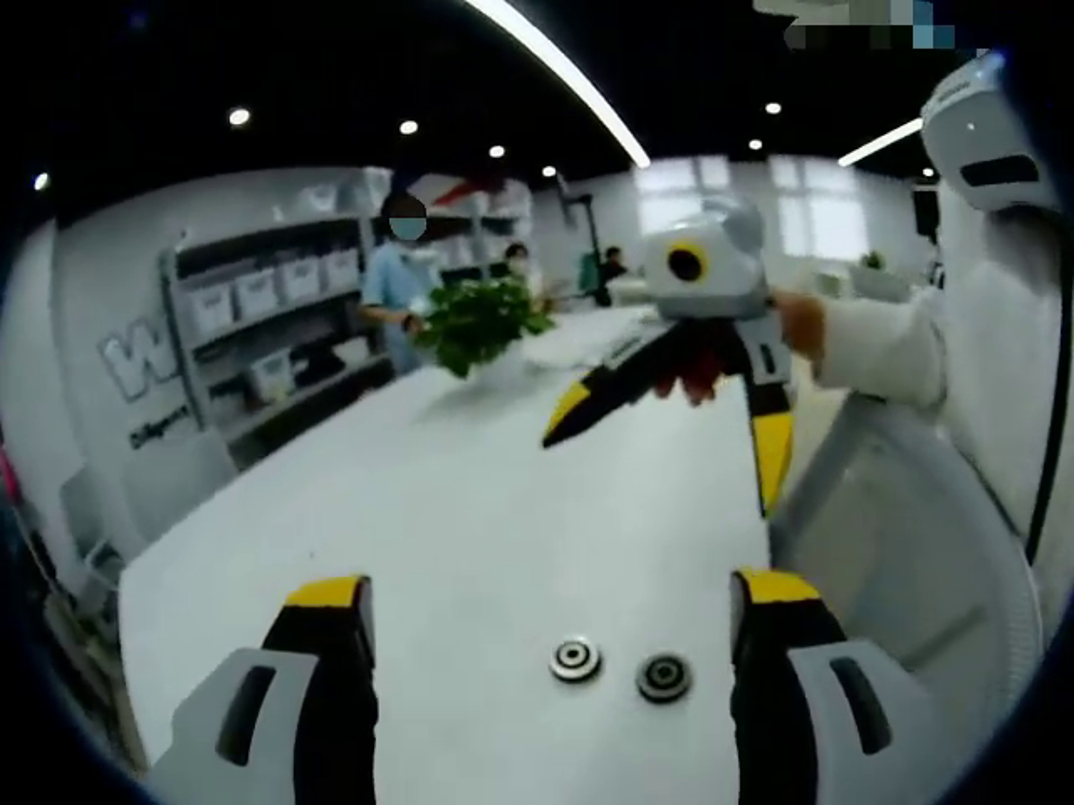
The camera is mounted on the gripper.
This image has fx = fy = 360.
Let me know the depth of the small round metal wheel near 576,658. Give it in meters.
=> 0.24 meters
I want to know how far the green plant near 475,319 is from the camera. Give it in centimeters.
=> 83 centimeters
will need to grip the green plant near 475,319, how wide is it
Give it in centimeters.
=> 29 centimeters
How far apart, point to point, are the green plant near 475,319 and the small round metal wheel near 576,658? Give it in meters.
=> 0.75 meters
